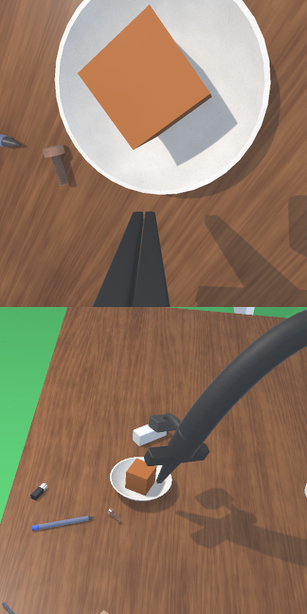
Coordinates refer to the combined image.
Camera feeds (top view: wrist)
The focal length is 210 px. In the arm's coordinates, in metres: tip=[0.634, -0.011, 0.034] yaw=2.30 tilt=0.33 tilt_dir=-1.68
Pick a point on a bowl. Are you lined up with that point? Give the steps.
Bowl: at (214, 57)
Where the gripper would land: (164, 183)
Offset right in the image: about 0.030 m
Offset up in the image: about 0.085 m
Image right, in the arm's axes = (cos(yaw), sin(yaw)) = (cos(2.30), sin(2.30)) = (-0.666, 0.746)
Image up, in the arm's axes = (-sin(yaw), cos(yaw)) = (-0.746, -0.666)
Move = offset right * image right + offset up * image up = 0.030 * (-0.666, 0.746) + 0.085 * (-0.746, -0.666) = (-0.083, -0.034) m
Target = tip + move = (0.634, -0.011) + (-0.083, -0.034) = (0.551, -0.045) m
Length of the move = sqrt((-0.083)^2 + (-0.034)^2) = 0.090 m
Lined up (within 0.02 m)? 0.090 >= 0.02, so no
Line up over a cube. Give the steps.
Cube: at (144, 80)
Where the gripper would land: (164, 183)
Offset right in the image: about -0.004 m
Offset up in the image: about 0.065 m
Image right, in the arm's axes = (cos(yaw), sin(yaw)) = (cos(2.30), sin(2.30)) = (-0.666, 0.746)
Image up, in the arm's axes = (-sin(yaw), cos(yaw)) = (-0.746, -0.666)
Move = offset right * image right + offset up * image up = -0.004 * (-0.666, 0.746) + 0.065 * (-0.746, -0.666) = (-0.046, -0.046) m
Target = tip + move = (0.634, -0.011) + (-0.046, -0.046) = (0.588, -0.057) m
Length of the move = sqrt((-0.046)^2 + (-0.046)^2) = 0.065 m
Lined up already (within 0.02 m)? 0.065 >= 0.02, so no
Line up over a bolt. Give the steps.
Bolt: at (57, 162)
Where the gripper would land: (164, 183)
Offset right in the image: about -0.095 m
Offset up in the image: about 0.005 m
Image right, in the arm's axes = (cos(yaw), sin(yaw)) = (cos(2.30), sin(2.30)) = (-0.666, 0.746)
Image up, in the arm's axes = (-sin(yaw), cos(yaw)) = (-0.746, -0.666)
Move = offset right * image right + offset up * image up = -0.095 * (-0.666, 0.746) + 0.005 * (-0.746, -0.666) = (0.060, -0.074) m
Target = tip + move = (0.634, -0.011) + (0.060, -0.074) = (0.694, -0.085) m
Length of the move = sqrt(0.060^2 + (-0.074)^2) = 0.095 m
Lined up already (within 0.02 m)? 0.095 >= 0.02, so no
